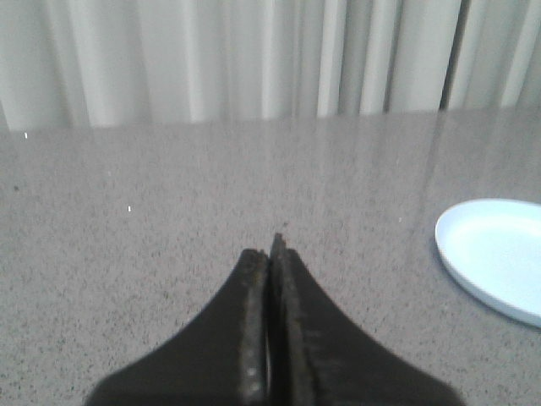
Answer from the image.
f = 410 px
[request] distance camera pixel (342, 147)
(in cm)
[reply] 66.3
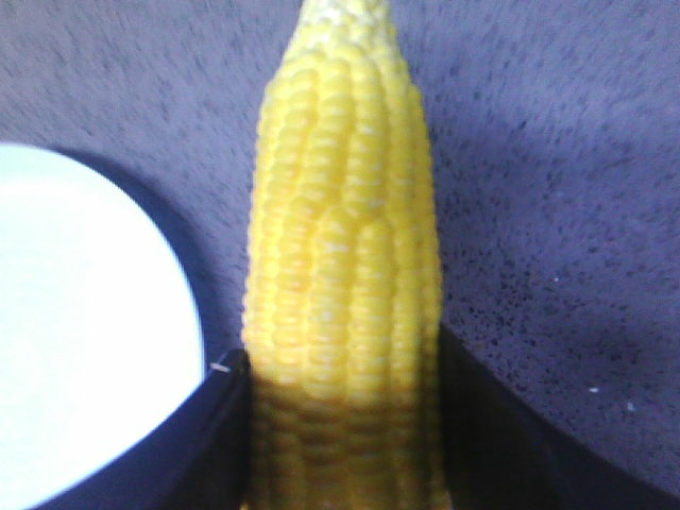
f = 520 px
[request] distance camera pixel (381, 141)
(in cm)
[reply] 10.5
